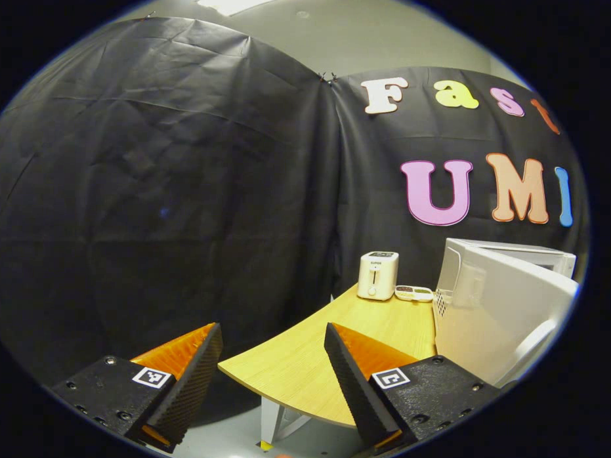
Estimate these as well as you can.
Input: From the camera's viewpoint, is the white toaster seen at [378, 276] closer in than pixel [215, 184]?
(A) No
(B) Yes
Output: A
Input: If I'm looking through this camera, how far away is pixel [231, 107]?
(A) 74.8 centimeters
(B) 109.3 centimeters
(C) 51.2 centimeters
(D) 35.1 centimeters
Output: C
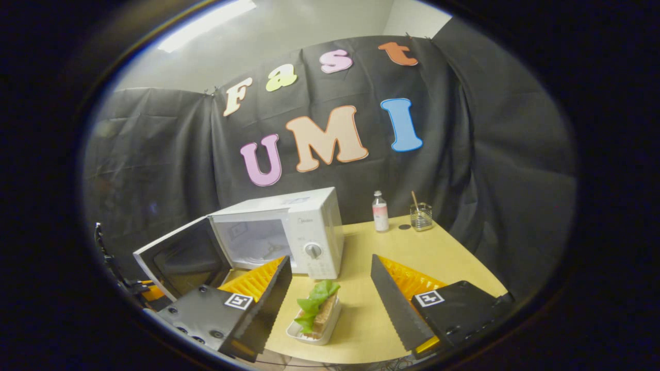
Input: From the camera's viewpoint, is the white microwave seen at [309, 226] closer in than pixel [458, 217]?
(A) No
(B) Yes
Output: B
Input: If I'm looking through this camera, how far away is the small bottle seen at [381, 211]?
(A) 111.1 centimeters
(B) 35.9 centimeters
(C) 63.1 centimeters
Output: C
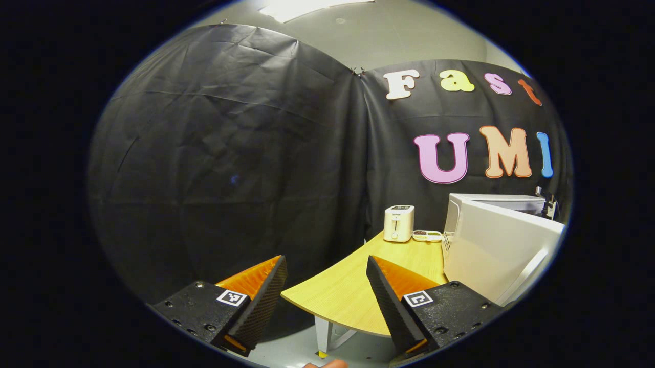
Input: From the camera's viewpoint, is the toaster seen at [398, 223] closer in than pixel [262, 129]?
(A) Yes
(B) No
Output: B
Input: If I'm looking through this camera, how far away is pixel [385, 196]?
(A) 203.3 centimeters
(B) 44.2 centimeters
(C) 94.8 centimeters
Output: C
